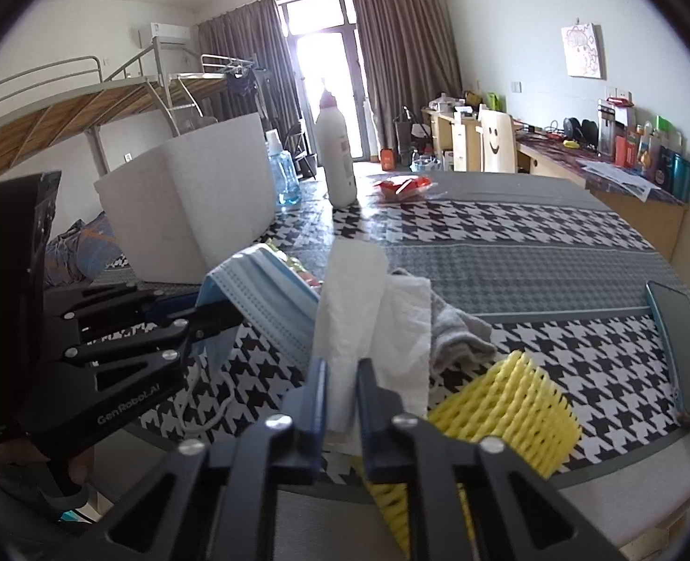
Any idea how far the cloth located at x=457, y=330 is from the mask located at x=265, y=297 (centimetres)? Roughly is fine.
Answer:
11 cm
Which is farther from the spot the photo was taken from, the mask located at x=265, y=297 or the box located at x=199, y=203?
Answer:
The box
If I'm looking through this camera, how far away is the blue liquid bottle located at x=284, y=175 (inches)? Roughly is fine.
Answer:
17 in
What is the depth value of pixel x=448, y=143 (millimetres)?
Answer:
2262 mm
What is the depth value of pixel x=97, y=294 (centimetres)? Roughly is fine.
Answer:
13 cm
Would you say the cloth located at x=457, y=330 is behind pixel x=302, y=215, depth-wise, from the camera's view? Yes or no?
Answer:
No
